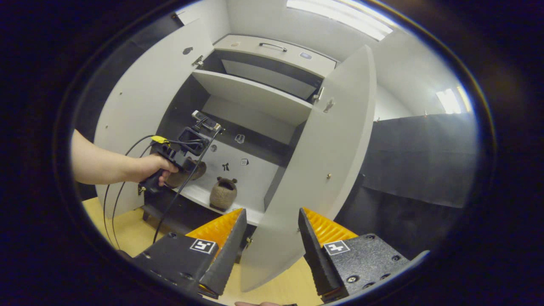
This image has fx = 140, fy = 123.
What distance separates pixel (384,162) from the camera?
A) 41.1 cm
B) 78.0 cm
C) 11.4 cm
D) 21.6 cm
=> B
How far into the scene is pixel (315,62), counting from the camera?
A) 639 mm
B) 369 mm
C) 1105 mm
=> B
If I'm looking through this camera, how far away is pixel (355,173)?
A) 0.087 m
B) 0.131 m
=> B
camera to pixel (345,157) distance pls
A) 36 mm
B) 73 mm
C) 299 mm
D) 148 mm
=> D
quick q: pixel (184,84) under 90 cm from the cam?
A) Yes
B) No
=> A
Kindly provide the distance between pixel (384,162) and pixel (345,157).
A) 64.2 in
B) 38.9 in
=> B
